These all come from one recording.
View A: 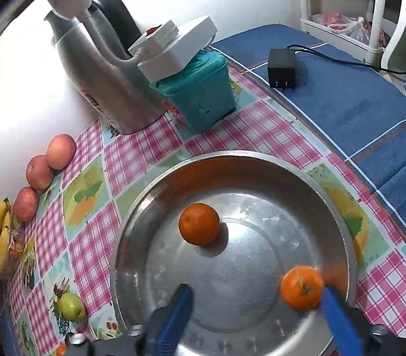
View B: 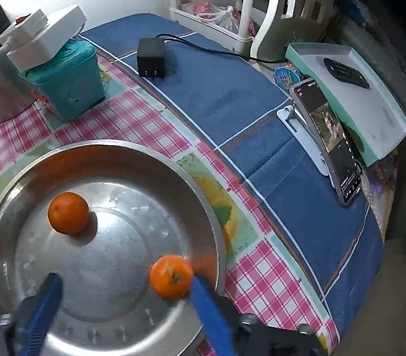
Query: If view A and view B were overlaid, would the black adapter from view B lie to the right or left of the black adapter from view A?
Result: left
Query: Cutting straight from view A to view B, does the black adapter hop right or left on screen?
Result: left
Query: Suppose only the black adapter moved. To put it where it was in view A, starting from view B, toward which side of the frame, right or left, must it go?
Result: right
